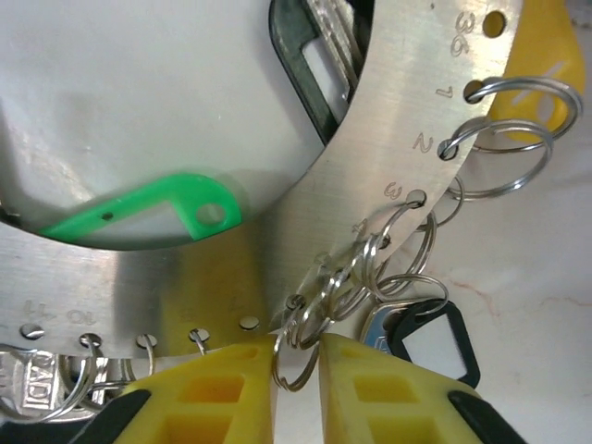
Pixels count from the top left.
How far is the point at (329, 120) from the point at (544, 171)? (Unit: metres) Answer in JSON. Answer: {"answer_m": 0.059}
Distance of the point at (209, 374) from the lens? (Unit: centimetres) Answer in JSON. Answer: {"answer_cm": 7.1}
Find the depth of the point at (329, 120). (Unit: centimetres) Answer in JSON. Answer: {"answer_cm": 7.2}
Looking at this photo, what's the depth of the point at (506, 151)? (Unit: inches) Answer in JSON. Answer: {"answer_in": 3.3}
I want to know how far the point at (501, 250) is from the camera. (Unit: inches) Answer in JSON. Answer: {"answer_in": 3.9}
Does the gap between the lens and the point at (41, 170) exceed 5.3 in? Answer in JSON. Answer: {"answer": false}
